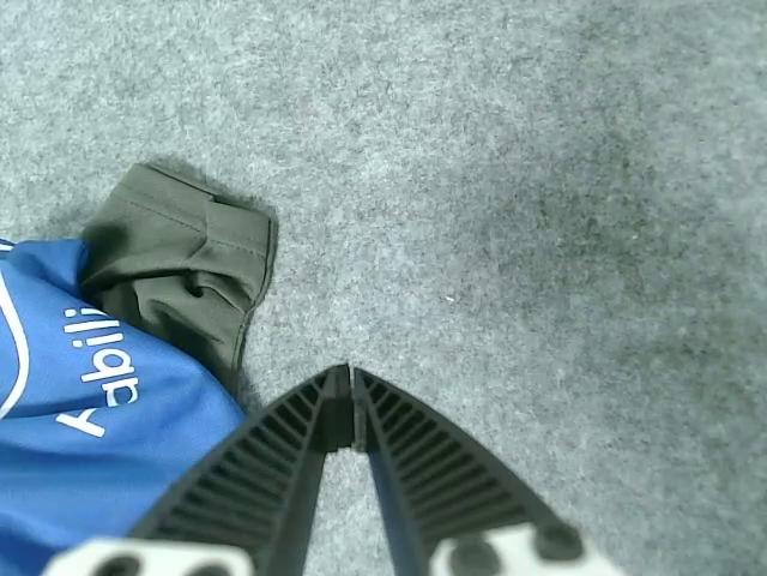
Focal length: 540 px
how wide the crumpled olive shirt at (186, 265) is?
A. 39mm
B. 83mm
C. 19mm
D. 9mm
B
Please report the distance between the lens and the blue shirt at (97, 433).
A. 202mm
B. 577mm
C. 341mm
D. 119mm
A
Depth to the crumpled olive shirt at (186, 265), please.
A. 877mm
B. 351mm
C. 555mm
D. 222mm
D
